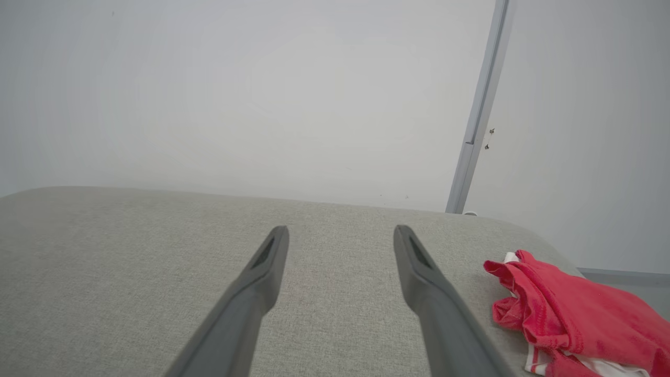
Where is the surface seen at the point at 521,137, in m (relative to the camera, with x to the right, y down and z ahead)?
(0.471, -0.124, 0.643)

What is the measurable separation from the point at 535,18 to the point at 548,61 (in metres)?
0.10

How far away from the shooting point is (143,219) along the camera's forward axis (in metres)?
0.39

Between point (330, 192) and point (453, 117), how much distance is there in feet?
1.11

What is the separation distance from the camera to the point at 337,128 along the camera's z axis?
1.967ft

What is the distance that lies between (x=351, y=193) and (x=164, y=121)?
48.6cm

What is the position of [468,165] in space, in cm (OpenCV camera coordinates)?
(34.3, -5.6, 65.8)

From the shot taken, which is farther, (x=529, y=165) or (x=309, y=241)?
(x=529, y=165)

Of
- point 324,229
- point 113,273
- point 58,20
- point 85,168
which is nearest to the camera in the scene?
point 113,273

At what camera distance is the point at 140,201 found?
0.45 metres

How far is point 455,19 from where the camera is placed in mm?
498

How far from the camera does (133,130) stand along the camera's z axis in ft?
2.05

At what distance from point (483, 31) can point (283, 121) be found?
453mm

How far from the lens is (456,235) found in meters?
0.40

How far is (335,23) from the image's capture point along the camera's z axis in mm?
508

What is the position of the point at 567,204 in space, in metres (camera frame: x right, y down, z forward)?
(0.647, 0.049, 0.701)

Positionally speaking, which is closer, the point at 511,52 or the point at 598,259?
the point at 511,52

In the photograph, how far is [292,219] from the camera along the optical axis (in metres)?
0.41

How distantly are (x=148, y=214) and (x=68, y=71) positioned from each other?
1.591 feet

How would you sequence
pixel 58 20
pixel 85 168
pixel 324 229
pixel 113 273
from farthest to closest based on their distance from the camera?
pixel 85 168, pixel 58 20, pixel 324 229, pixel 113 273

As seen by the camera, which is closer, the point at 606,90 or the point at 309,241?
the point at 309,241

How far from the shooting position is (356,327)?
0.792 ft

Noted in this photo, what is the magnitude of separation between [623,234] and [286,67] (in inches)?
41.14
